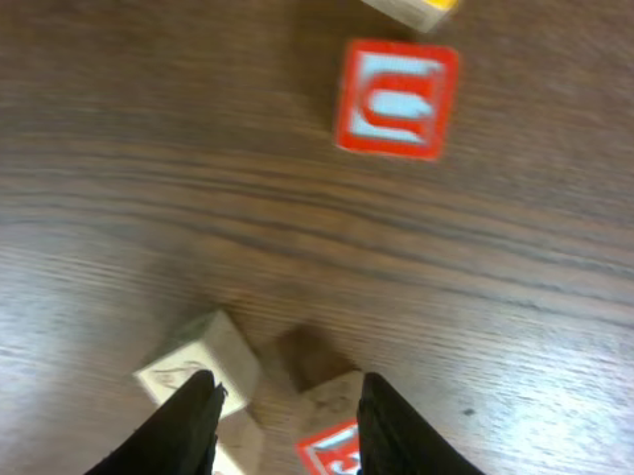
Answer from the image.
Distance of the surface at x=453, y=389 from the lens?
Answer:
Around 7.1 inches.
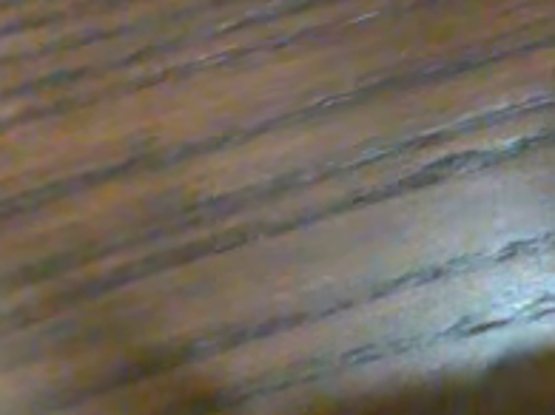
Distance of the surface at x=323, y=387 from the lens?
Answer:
Around 3.3 inches.
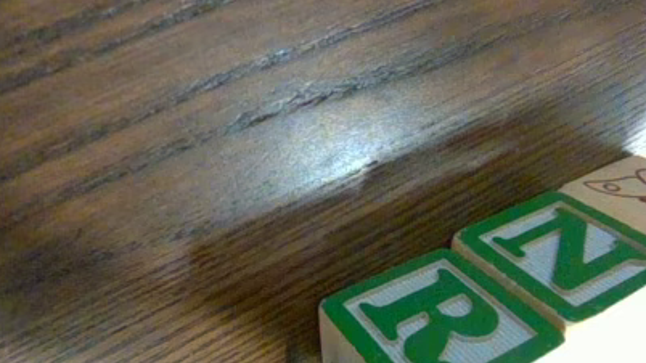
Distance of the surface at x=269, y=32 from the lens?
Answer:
Around 2.7 inches.
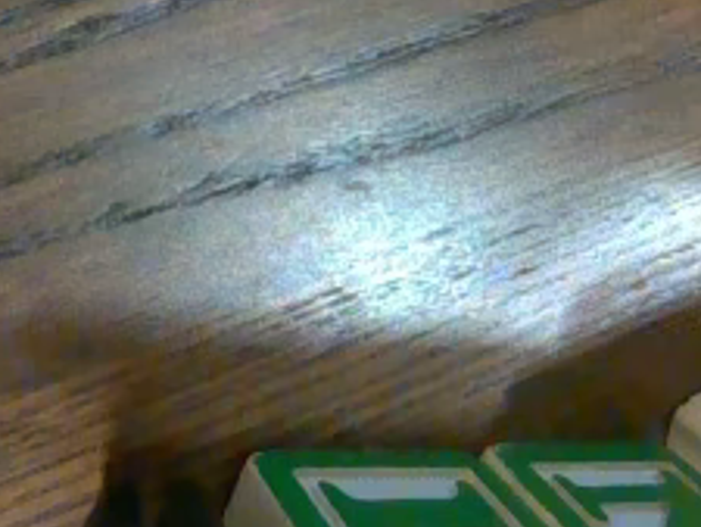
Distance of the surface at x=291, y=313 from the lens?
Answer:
Around 3.7 inches.
